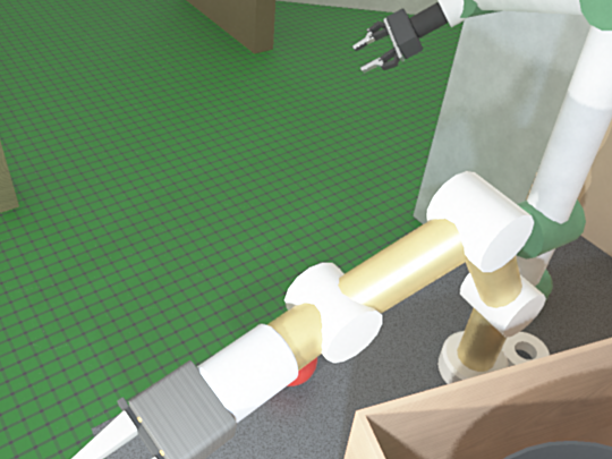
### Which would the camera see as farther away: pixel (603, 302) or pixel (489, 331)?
pixel (603, 302)

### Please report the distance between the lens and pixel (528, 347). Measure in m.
0.895

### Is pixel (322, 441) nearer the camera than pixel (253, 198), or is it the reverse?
pixel (322, 441)

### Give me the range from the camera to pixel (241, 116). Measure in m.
2.680

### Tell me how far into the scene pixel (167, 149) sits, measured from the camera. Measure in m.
2.460

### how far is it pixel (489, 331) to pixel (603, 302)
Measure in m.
0.328

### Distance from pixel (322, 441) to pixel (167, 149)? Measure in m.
1.872

